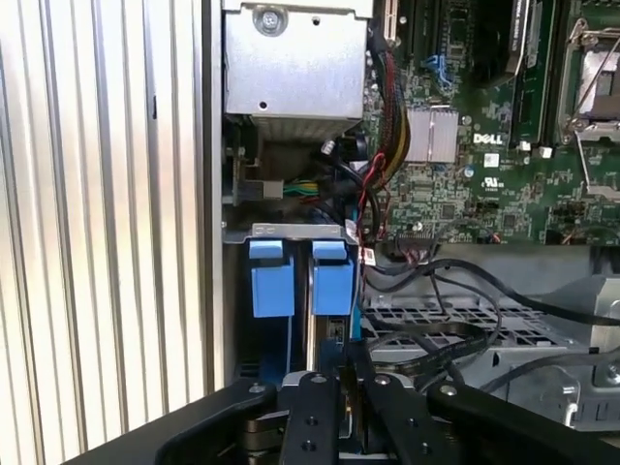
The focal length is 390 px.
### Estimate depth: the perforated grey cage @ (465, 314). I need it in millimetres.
It's 338 mm away.

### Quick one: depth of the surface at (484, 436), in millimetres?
Somewhere near 86 mm.

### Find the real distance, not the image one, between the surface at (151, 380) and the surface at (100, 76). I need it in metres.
Roughly 0.27 m.

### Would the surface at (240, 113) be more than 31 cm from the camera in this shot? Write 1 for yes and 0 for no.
0

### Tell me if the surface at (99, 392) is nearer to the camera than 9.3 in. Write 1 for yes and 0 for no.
0

